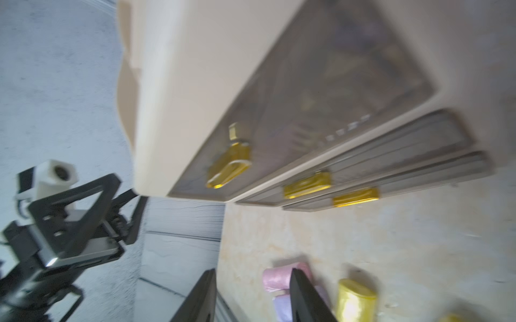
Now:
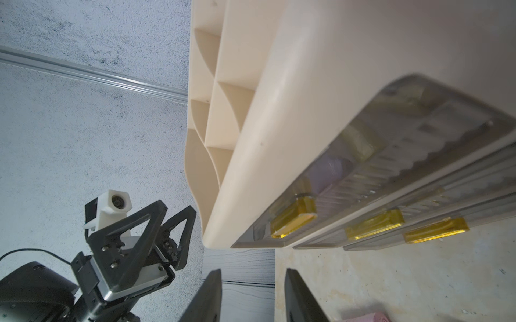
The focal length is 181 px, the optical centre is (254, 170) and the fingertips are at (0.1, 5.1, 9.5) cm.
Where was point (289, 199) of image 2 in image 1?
[224, 144]
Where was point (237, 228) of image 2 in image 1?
[171, 173]
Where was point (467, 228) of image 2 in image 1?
[379, 197]
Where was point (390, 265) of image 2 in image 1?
[318, 225]
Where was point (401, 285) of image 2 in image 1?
[322, 241]
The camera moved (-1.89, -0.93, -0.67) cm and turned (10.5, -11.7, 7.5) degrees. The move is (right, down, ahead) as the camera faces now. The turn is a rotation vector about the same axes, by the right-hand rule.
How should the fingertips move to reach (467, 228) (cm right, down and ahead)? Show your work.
Same point in image 1: (379, 197)
Lens distortion: small, but non-square pixels can throw off triangulation
Estimated depth ≈ 14.8 cm
Right of the camera ≈ 17.5 cm
Down from the camera ≈ 4.4 cm
Offset = (right, down, depth) - fingertips = (17.5, 4.4, 14.8) - (0.1, 5.1, 9.5) = (17.4, -0.7, 5.3) cm
Would closing now pinch that exact spot? no
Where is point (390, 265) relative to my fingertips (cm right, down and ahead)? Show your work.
Same point in image 1: (318, 225)
Lens distortion: small
With the camera's turn undone = (318, 225) rotated by (-10.5, 11.7, -7.5) degrees = (382, 259)
Parallax in x = 382 - 390 = -8 px, too small to triangulate
Estimated depth ≈ 25.3 cm
Right of the camera ≈ 19.1 cm
Down from the camera ≈ 12.4 cm
Offset = (right, down, depth) - fingertips = (19.1, 12.4, 25.3) - (0.1, 5.1, 9.5) = (19.0, 7.3, 15.8) cm
Would closing now pinch that exact spot? no
